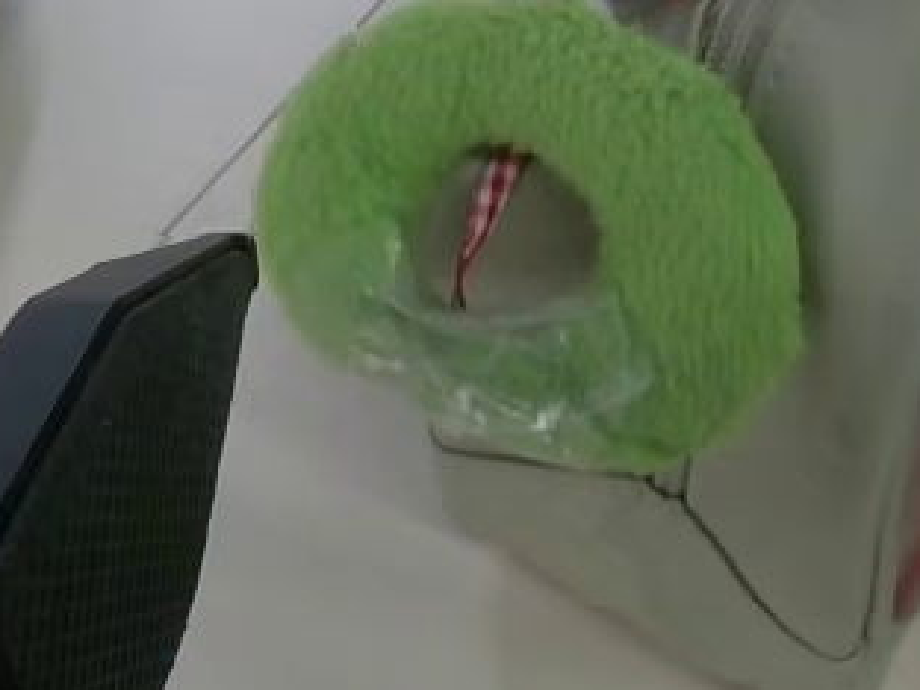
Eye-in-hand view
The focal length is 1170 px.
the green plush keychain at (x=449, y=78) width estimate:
7.1cm
